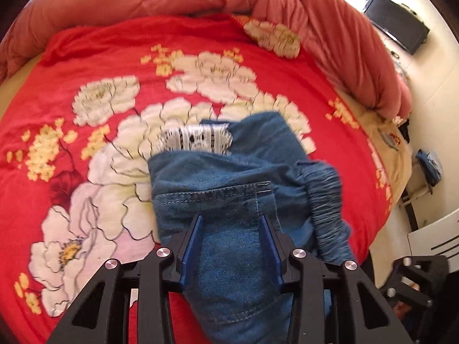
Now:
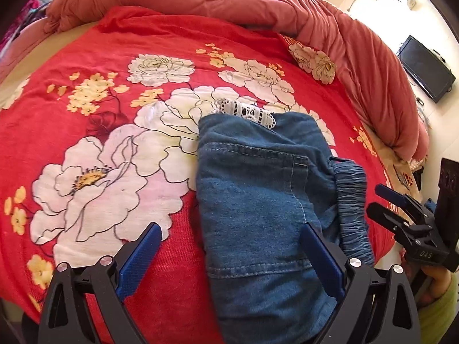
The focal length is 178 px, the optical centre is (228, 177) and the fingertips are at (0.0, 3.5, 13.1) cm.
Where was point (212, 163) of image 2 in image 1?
[168, 218]
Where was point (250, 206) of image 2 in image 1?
[217, 259]
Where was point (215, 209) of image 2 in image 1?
[183, 269]
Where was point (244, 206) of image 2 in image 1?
[210, 259]
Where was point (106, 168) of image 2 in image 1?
[79, 239]
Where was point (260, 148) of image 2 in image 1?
[215, 188]
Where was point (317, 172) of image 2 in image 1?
[285, 190]
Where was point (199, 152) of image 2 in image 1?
[153, 206]
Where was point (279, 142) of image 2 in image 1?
[237, 170]
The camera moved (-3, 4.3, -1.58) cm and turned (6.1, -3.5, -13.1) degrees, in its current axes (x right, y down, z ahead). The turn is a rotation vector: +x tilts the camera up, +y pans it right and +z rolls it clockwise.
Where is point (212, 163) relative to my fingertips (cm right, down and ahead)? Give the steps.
In image 1: (168, 218)
Lens distortion: small
Without the rotation = (168, 218) rotated by (-6.1, 3.5, 13.1) degrees = (169, 224)
Disparity in y = 224 − 163 = 61 px
Pixels from centre = 224 − 177 = 47 px
Depth = (focal length × move down − pixels from centre × move ahead) ÷ disparity = (178 × 4.3 − 47 × (-1.58)) ÷ 61 = (765.4 − (-74.26)) ÷ 61 = 839.66 ÷ 61 = 13.8 cm
Right of the camera = (x − centre x) × depth ÷ focal length = (212 − 228) × 13.8 ÷ 178 = -1.2 cm
Down from the camera = (y − centre y) × depth ÷ focal length = (163 − 177) × 13.8 ÷ 178 = -1.1 cm
From the fingertips = (right, down, depth) − fingertips = (-1.2, -1.1, 13.8) − (0.0, 3.5, 13.1) = (-1.2, -4.6, 0.7) cm
Would the fingertips close on that exact spot? no
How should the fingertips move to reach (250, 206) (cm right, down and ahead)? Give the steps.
In image 1: (217, 259)
Lens distortion: small
Without the rotation = (217, 259) rotated by (-6.1, 3.5, 13.1) degrees = (206, 279)
Disparity in y = 279 − 206 = 73 px
Pixels from centre = 279 − 177 = 102 px
Depth = (focal length × move down − pixels from centre × move ahead) ÷ disparity = (178 × 4.3 − 102 × (-1.58)) ÷ 73 = (765.4 − (-161.16)) ÷ 73 = 926.56 ÷ 73 = 12.7 cm
Right of the camera = (x − centre x) × depth ÷ focal length = (250 − 228) × 12.7 ÷ 178 = 1.6 cm
Down from the camera = (y − centre y) × depth ÷ focal length = (206 − 177) × 12.7 ÷ 178 = 2.1 cm
From the fingertips = (right, down, depth) − fingertips = (1.6, 2.1, 12.7) − (0.0, 3.5, 13.1) = (1.6, -1.4, -0.4) cm
Would the fingertips close on that exact spot? maybe
